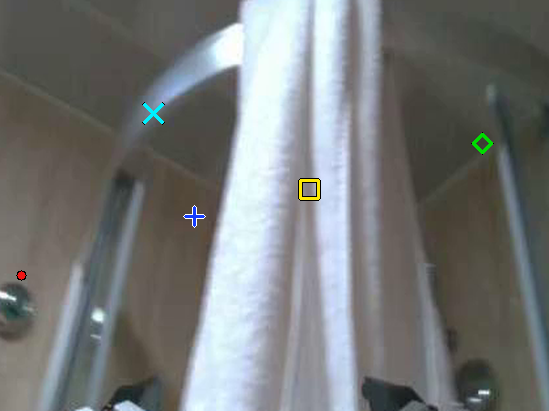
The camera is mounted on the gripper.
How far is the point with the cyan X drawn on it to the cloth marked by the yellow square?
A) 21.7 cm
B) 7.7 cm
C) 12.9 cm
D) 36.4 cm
D) 36.4 cm
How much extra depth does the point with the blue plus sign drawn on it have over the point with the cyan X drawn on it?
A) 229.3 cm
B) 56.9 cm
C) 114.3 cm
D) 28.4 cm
B) 56.9 cm
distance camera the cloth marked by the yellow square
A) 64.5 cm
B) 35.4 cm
B) 35.4 cm
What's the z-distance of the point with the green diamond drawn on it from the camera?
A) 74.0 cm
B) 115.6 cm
B) 115.6 cm
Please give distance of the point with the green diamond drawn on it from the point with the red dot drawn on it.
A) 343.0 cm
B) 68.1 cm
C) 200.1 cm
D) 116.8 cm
D) 116.8 cm
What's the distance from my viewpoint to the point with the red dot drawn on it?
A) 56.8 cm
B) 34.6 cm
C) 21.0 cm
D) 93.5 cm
D) 93.5 cm
